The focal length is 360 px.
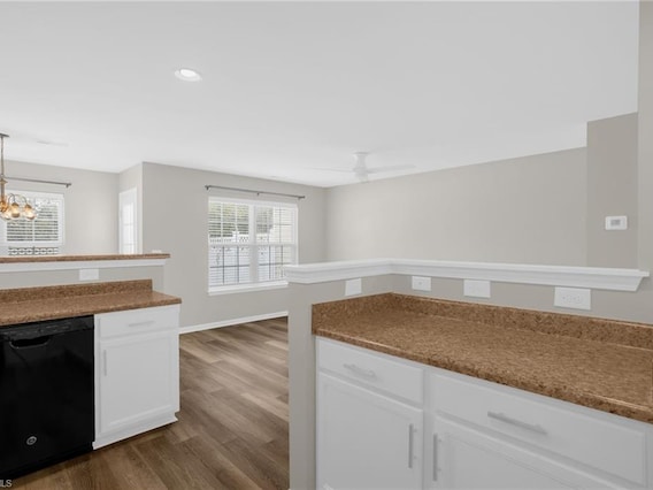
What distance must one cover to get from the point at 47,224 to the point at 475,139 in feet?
19.2

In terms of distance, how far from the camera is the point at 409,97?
275 centimetres

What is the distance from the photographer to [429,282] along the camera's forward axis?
2014mm

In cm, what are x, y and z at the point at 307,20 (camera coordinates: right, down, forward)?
(-9, -113, 181)

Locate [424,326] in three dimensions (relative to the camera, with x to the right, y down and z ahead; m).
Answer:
(0.48, 0.40, 1.75)

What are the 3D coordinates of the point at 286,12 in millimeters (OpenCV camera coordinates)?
(-192, -1132, 1752)

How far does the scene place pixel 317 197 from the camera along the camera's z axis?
723 cm

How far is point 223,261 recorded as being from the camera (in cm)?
595

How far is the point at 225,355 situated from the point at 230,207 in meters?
2.64

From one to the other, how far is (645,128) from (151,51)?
2.47m

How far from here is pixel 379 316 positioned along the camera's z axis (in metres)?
1.96

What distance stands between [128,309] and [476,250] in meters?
4.45

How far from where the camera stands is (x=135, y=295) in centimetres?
284

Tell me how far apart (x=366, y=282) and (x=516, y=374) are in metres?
0.99

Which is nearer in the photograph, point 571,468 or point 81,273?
point 571,468

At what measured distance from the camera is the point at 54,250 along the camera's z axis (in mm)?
5300

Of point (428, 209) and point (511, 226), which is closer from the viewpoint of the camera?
point (511, 226)

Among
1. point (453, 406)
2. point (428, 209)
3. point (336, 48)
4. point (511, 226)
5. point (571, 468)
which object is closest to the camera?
point (571, 468)

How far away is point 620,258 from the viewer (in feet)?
9.93

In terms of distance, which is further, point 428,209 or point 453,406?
point 428,209

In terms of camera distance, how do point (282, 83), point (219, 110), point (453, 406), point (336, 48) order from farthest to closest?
point (219, 110) → point (282, 83) → point (336, 48) → point (453, 406)

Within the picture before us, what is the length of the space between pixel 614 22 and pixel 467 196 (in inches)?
139

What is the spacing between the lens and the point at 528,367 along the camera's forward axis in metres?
1.20
